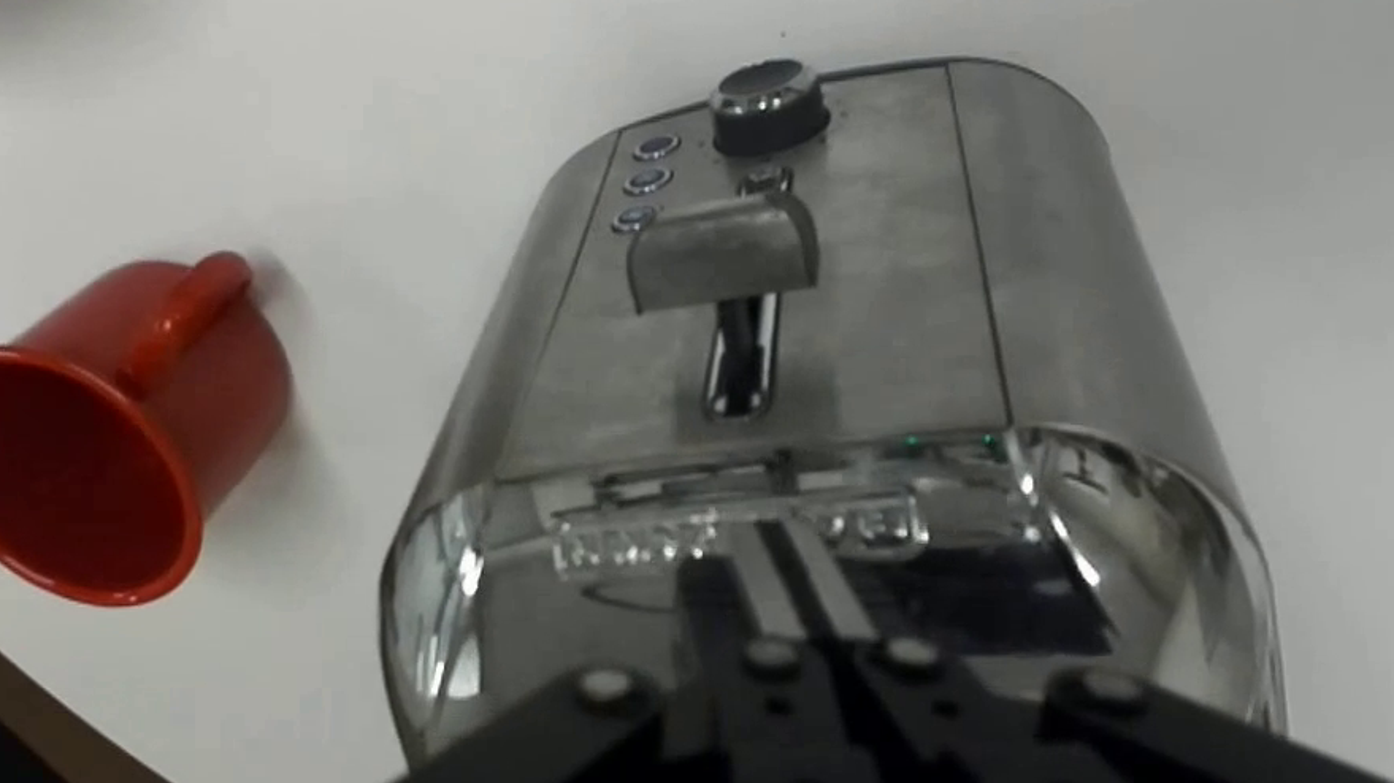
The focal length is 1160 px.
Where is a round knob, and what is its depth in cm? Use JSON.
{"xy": [773, 113], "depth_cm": 26.5}
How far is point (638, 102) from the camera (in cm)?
33.1
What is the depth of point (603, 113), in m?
0.335
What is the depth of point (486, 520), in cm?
19.9
